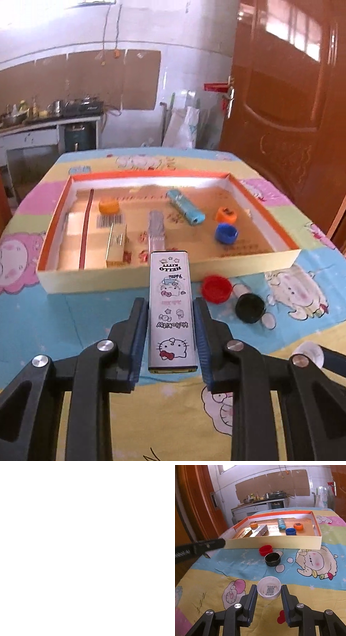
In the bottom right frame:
The range from the camera to the black cap near (272, 559) is 18.8 centimetres.
Along the camera's viewing axis, the red cap near (266, 550) is 22.2 centimetres out.
The black cap near (272, 559) has a width of 3.0 centimetres.
distance from the quilted cartoon cloth near (342, 588) to the black cap near (272, 559) is roughly 13.8 centimetres
The distance separating the white bottle cap near (269, 590) and the red cap near (266, 550) is roughly 12.0 centimetres.
